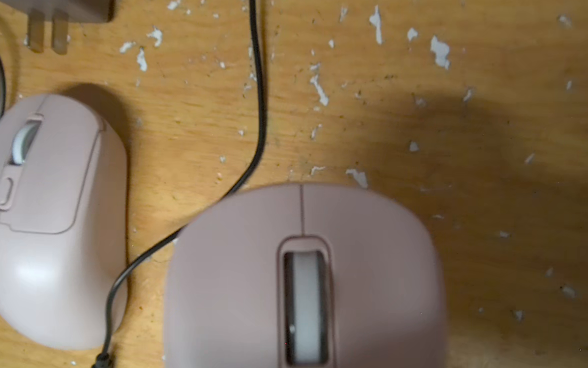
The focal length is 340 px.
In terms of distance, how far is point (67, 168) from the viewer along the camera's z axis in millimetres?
134

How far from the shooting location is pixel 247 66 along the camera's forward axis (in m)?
0.143

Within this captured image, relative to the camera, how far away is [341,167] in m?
0.133

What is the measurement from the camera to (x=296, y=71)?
0.452 ft

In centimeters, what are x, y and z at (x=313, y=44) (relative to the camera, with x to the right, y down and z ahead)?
(0.8, -4.9, 13.6)

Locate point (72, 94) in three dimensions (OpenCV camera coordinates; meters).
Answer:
(-0.105, -0.039, 0.165)

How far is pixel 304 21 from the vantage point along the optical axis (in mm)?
137

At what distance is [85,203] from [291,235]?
0.107 meters

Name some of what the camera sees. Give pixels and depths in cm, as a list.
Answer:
- table [540, 81]: 11.7 cm
- pale pink mouse [51, 222]: 12.9 cm

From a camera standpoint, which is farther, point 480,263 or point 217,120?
point 217,120

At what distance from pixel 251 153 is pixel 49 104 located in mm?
85

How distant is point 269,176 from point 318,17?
0.060 m

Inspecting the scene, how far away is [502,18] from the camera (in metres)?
0.120

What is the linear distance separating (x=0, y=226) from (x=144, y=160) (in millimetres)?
58

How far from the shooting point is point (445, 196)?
0.406ft

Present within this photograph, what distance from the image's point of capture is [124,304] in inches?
6.04

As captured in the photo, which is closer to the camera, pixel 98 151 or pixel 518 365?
pixel 518 365
